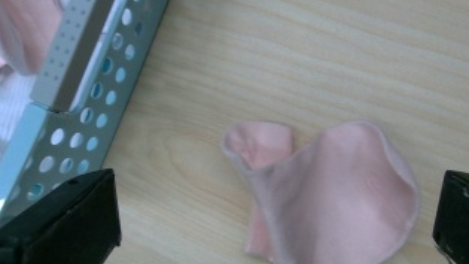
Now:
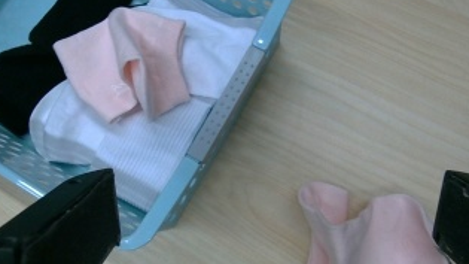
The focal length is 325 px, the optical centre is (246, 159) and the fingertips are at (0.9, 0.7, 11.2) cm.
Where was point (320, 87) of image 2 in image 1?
[247, 1]
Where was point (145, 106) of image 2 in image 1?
[4, 55]
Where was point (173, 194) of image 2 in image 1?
[18, 158]
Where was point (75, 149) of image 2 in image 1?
out of view
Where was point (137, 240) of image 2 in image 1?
out of view
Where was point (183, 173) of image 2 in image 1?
[29, 127]
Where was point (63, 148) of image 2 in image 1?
out of view
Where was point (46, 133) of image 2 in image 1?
out of view
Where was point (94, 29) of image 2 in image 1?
out of view
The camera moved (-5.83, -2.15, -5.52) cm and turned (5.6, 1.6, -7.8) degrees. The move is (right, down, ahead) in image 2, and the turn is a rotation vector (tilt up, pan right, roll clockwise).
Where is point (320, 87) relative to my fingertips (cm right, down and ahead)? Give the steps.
Same point in image 1: (247, 1)
Lens distortion: small
Corrected for the turn = (247, 1) rotated by (-5.6, -1.6, 7.8) degrees = (257, 39)
Disparity in x = 257 - 320 = -63 px
Pixels from centre = 257 - 246 = 11 px
Depth = (focal length · move right - pixels from centre · move ahead) / disparity = (325 · (-5.83) - 11 · (-5.52)) / (-63) = (-1894.75 - (-60.72)) / (-63) = -1834.03 / (-63) = 29.1 cm
Right of the camera = (x - centre x) · depth / focal length = (320 - 246) · 29.1 / 325 = 6.6 cm
Down from the camera = (y - centre y) · depth / focal length = (87 - 159) · 29.1 / 325 = -6.4 cm
From the fingertips = (right, down, depth) - fingertips = (6.6, -6.4, 29.1) - (0.9, 0.7, 11.2) = (5.7, -7.1, 17.9) cm
Is that point where the fingertips would close? no
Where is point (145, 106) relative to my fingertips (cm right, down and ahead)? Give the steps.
Same point in image 1: (4, 55)
Lens distortion: small
Corrected for the turn = (4, 55) rotated by (-5.6, -1.6, 7.8) degrees = (12, 55)
Disparity in x = 12 - 145 = -133 px
Pixels from centre = 12 - 246 = -234 px
Depth = (focal length · move right - pixels from centre · move ahead) / disparity = (325 · (-5.83) - (-234) · (-5.52)) / (-133) = (-1894.75 - 1291.68) / (-133) = -3186.43 / (-133) = 24.0 cm
Right of the camera = (x - centre x) · depth / focal length = (145 - 246) · 24.0 / 325 = -7.5 cm
Down from the camera = (y - centre y) · depth / focal length = (106 - 159) · 24.0 / 325 = -3.9 cm
From the fingertips = (right, down, depth) - fingertips = (-7.5, -3.9, 24.0) - (0.9, 0.7, 11.2) = (-8.4, -4.6, 12.8) cm
Is that point where the fingertips would close? no
